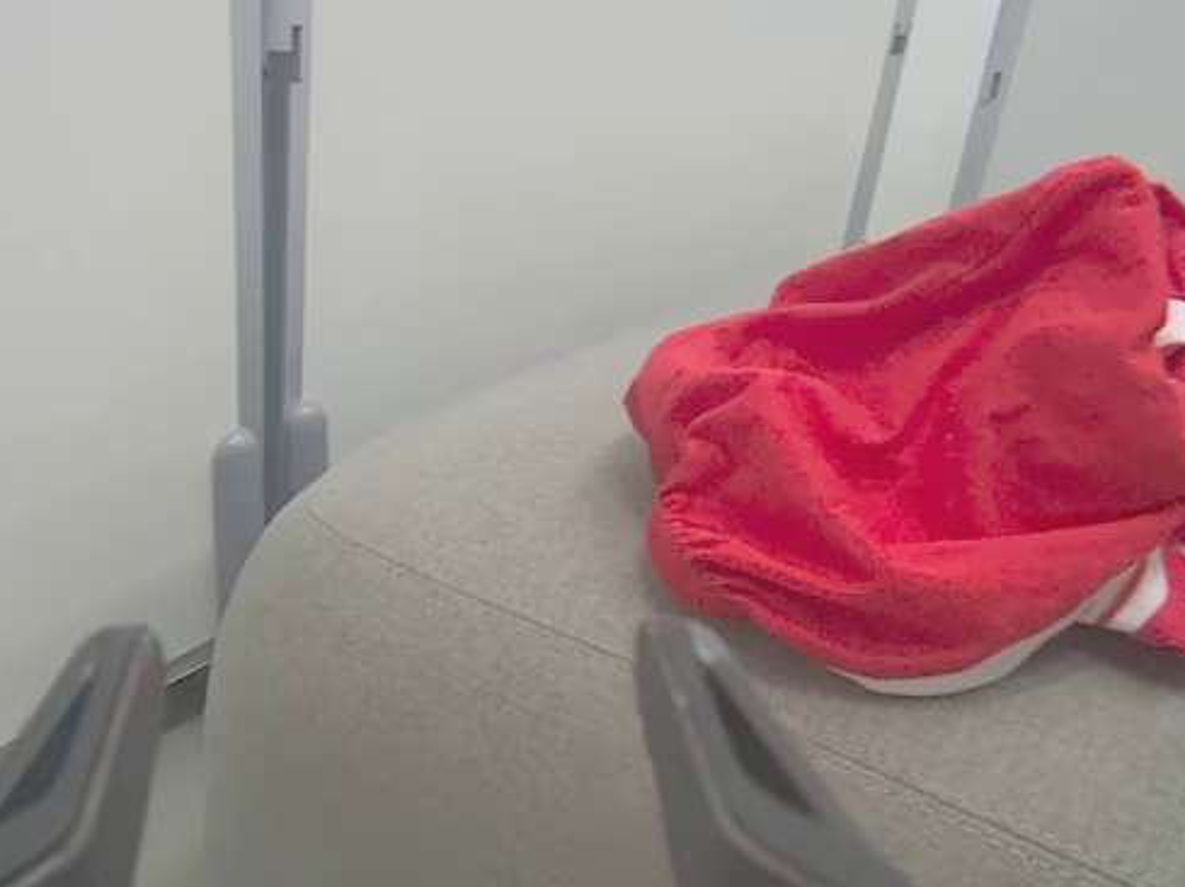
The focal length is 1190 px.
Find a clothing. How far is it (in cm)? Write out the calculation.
Position in the image: (953, 449)
Endpoints: (958, 210), (1120, 630)
Apparent size = √((1120 − 958)² + (630 − 210)²) = 450 px
Physical size ≈ 15.2 cm
Depth = focal length × physical size ÷ apparent size = 1190 × 15.2 ÷ 450 = 40.2 cm
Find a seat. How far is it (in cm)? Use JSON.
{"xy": [1169, 859], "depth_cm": 33.9}
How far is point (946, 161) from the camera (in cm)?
155.9
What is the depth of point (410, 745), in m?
0.475
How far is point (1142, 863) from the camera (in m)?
0.341
